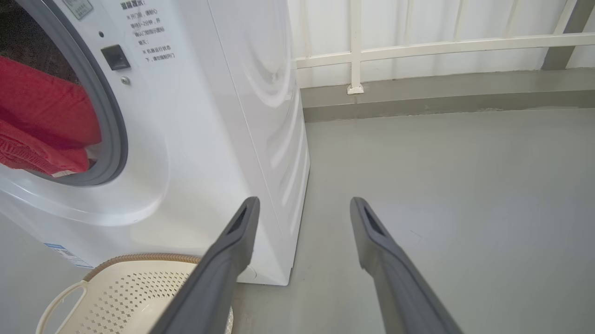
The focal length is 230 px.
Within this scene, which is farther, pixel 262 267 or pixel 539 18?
pixel 539 18

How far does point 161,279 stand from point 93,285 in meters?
0.116

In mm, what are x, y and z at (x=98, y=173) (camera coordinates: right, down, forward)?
(-299, -19, 337)

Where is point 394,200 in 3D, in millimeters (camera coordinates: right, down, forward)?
(268, 40, 628)

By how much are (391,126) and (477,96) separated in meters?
0.351

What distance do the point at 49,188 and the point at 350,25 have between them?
1083 millimetres

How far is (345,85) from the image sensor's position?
3.748 ft

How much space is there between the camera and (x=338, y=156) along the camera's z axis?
0.826 m

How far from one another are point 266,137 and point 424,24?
100.7cm

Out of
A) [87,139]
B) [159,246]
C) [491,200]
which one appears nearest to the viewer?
[87,139]

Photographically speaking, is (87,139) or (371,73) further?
(371,73)

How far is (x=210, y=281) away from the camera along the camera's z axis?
0.064m

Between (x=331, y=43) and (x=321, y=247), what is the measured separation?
926mm

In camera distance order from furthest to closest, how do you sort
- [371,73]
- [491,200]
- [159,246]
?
1. [371,73]
2. [491,200]
3. [159,246]

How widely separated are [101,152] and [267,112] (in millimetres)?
239

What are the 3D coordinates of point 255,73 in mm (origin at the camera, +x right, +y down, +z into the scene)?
(-57, -155, 313)

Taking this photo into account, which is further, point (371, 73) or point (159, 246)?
point (371, 73)

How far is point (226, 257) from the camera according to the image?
0.073m

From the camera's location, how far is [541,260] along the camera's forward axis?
437 mm

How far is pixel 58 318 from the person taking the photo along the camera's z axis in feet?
1.701

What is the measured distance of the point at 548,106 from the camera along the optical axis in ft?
2.723

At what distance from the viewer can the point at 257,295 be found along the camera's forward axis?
0.489 metres

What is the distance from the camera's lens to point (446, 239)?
513 millimetres
